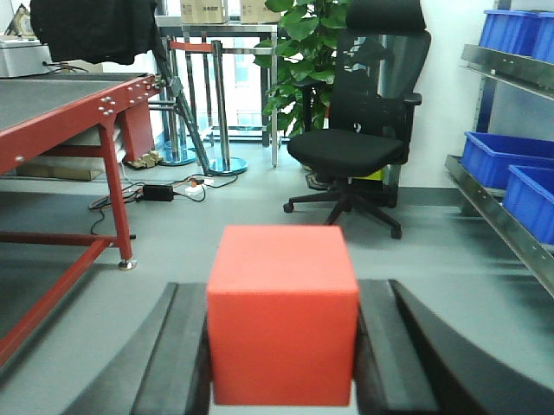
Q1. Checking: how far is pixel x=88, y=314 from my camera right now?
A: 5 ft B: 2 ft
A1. A

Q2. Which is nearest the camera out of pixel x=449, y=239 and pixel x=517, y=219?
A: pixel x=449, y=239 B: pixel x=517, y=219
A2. B

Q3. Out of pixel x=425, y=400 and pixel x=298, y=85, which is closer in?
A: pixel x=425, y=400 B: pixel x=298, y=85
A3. A

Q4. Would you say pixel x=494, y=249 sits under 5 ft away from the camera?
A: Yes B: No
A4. B

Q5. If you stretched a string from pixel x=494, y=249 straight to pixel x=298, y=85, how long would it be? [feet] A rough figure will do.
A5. 4 ft.

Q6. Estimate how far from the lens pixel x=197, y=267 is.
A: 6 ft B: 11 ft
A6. A

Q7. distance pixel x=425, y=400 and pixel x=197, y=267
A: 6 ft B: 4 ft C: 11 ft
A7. A

